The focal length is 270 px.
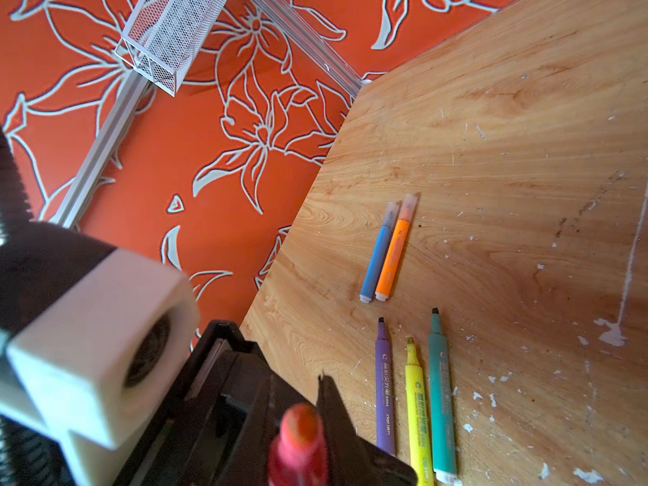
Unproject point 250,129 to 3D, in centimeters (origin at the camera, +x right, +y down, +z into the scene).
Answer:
(-18.0, -25.7, 63.8)

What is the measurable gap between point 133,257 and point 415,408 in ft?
0.835

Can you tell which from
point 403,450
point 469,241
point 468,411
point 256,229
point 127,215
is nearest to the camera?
point 468,411

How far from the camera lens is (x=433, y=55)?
0.494m

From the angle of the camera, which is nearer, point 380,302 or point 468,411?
point 468,411

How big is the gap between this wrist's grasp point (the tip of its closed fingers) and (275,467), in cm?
2.7

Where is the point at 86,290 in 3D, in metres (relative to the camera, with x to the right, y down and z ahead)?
(-0.053, 0.010, 0.056)

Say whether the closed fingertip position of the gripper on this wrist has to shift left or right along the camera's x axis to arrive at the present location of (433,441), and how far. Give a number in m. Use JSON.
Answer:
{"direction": "right", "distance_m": 0.094}

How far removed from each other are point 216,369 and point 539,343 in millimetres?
221

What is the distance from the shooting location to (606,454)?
170 mm

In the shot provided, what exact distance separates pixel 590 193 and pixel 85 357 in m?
0.310

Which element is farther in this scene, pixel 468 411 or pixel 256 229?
pixel 256 229

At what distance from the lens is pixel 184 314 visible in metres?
0.074

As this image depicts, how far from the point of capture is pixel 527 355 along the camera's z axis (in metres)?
0.214

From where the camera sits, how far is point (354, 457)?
0.063 m

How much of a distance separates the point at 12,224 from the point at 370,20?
2.155ft

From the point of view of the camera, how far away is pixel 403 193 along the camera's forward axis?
398 millimetres

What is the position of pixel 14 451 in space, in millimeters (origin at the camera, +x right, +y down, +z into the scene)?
(-90, 57, 72)

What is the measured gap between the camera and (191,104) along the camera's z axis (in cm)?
57.1

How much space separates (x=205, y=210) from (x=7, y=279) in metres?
0.613

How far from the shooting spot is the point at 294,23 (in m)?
0.622

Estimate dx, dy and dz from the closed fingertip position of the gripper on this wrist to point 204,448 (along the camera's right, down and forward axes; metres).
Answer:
(-0.035, 0.025, 0.005)

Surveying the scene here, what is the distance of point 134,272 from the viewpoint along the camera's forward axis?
2.44 inches

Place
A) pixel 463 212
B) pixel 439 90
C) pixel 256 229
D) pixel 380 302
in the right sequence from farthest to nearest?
1. pixel 256 229
2. pixel 439 90
3. pixel 380 302
4. pixel 463 212

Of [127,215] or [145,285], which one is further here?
[127,215]

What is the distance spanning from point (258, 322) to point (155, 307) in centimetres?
55.7

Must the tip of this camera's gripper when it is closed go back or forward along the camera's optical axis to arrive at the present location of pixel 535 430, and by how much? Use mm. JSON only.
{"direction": "forward", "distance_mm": 100}
